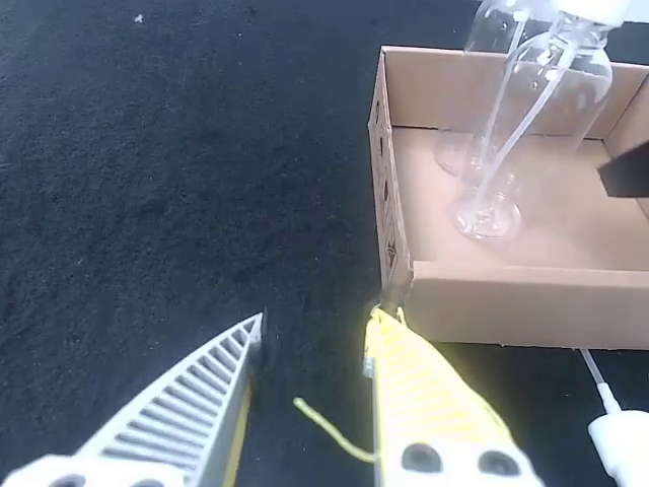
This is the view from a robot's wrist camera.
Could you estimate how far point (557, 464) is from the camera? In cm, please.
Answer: Approximately 17.5 centimeters.
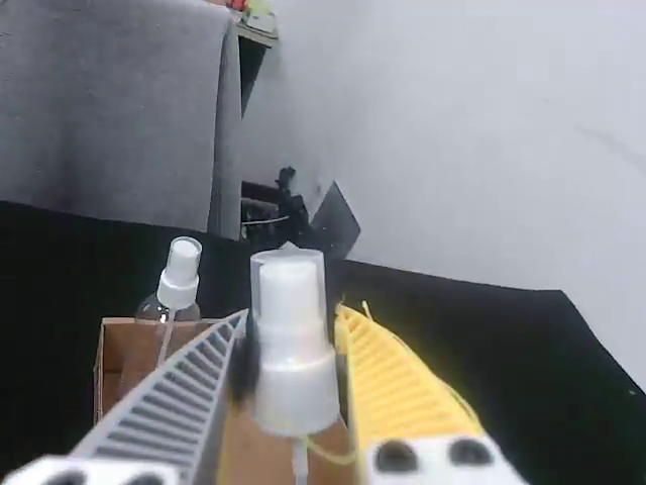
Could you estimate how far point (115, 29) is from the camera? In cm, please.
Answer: Approximately 47.0 centimeters.
